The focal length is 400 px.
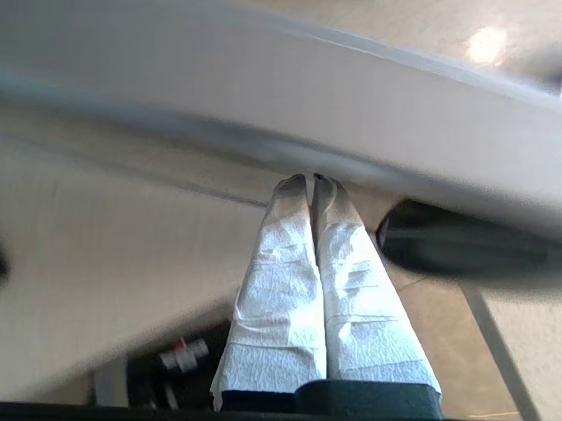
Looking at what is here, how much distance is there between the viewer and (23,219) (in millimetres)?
351

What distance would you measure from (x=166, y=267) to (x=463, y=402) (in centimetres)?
32.7

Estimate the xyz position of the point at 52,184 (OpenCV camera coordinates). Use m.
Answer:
(-0.208, -0.024, 0.354)

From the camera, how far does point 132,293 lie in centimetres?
36.1

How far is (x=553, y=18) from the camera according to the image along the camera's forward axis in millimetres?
423

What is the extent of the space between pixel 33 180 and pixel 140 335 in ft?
0.564

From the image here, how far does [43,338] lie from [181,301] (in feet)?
0.420

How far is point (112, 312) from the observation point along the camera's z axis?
359mm

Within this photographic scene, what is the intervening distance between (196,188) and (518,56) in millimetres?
356

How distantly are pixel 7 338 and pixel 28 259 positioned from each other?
0.074 metres

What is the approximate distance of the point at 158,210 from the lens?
0.366 m

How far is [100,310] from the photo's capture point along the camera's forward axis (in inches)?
14.08

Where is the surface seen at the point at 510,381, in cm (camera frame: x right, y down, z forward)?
(23.1, 17.2, 40.4)

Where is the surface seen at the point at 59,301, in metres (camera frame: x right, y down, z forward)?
(-0.202, 0.082, 0.353)

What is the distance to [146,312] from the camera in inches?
14.25

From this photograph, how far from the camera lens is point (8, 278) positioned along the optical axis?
13.73 inches

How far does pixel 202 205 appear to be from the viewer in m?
0.371
